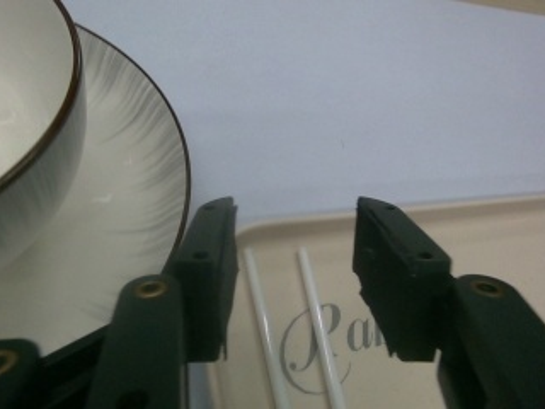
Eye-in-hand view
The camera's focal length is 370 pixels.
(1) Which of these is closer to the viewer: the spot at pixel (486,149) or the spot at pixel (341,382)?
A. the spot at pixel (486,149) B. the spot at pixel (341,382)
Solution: B.
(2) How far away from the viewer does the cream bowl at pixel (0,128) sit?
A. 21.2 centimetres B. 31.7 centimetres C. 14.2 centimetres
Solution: C.
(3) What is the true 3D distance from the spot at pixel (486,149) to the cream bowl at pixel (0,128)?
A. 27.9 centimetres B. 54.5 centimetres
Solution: A.
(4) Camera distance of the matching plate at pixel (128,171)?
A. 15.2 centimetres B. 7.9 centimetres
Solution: A.
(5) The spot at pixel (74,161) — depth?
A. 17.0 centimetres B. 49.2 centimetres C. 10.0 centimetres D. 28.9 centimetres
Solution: C.
